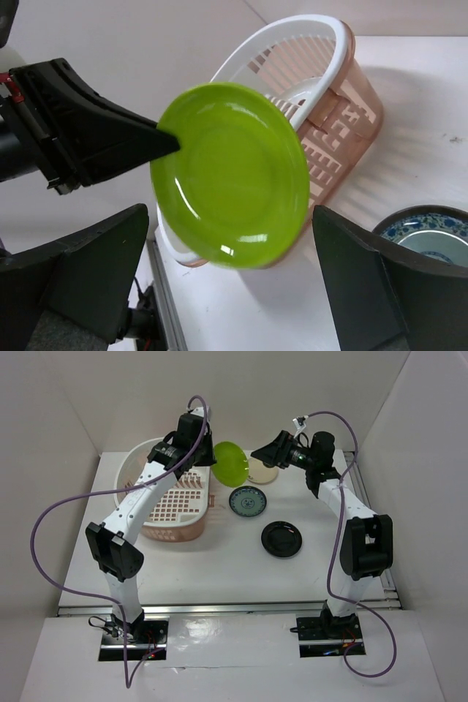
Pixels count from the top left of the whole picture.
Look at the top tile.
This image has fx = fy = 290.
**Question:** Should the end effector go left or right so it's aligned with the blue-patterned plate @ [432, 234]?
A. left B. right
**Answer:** B.

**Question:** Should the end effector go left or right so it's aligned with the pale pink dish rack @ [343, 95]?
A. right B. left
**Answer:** A.

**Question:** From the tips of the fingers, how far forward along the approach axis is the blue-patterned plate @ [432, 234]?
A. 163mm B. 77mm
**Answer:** B.

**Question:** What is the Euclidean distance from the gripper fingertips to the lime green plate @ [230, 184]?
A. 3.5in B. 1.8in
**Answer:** A.

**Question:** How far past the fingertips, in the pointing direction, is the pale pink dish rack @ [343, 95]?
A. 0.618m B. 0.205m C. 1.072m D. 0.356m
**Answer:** B.

